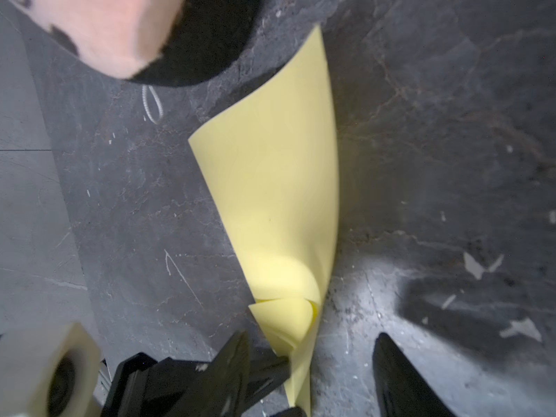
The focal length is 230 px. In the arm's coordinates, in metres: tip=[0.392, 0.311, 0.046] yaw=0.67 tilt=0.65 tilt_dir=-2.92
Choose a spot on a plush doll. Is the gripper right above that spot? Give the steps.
Plush doll: pixel (124, 32)
Spot straight below the gripper: (344, 302)
Error right in the image: about -0.042 m
Error up in the image: about 0.102 m
Image right, in the arm's axes = (cos(yaw), sin(yaw)) = (cos(0.67), sin(0.67)) = (0.784, 0.621)
Image up, in the arm's axes = (-sin(yaw), cos(yaw)) = (-0.621, 0.784)
Move = error right * image right + error up * image up = -0.042 * (0.784, 0.621) + 0.102 * (-0.621, 0.784) = (-0.096, 0.054) m
Target = tip + move = (0.392, 0.311) + (-0.096, 0.054) = (0.296, 0.365) m
Length of the move = sqrt((-0.096)^2 + 0.054^2) = 0.110 m
Lined up (within 0.02 m)? 0.110 >= 0.02, so no
